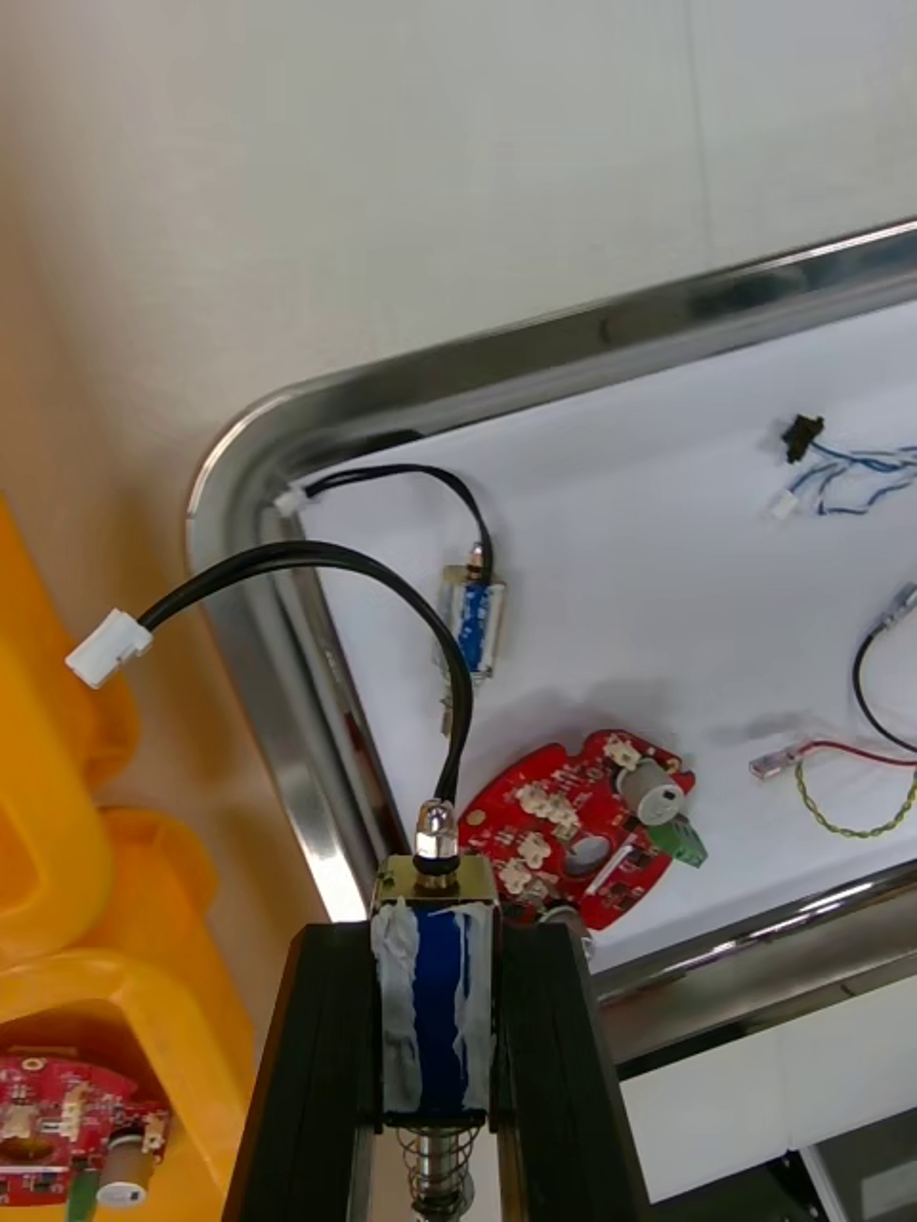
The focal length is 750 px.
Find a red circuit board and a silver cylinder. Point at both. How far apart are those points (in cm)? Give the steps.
Red circuit board: at (558, 799), depth ~ 23.5 cm
Silver cylinder: at (648, 791), depth ~ 22.7 cm
Difference across the image ~ 2.6 cm
Depth difference = 23.5 - 22.7 = 0.8 cm
Straight-line distance = sqrt(difference across the image**2 + depth difference**2) = sqrt(2.6**2 + 0.8**2) = 2.7 cm
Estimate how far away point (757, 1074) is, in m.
0.329
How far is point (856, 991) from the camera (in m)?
0.269
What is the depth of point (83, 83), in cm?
16.9
